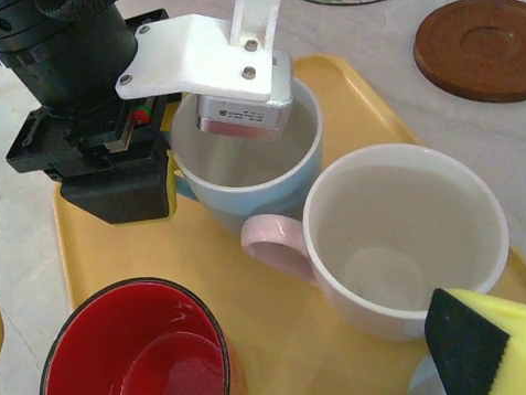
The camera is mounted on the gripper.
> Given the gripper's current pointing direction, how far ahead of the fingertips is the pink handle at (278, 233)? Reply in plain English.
10 cm along the approach axis.
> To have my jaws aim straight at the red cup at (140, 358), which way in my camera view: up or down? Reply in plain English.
Move down in the image.
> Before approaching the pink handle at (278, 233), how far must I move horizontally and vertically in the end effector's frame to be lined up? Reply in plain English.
Move the gripper 3 cm right and 6 cm down.
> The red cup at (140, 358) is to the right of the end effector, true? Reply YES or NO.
NO
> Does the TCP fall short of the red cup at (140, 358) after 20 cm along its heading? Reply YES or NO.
NO
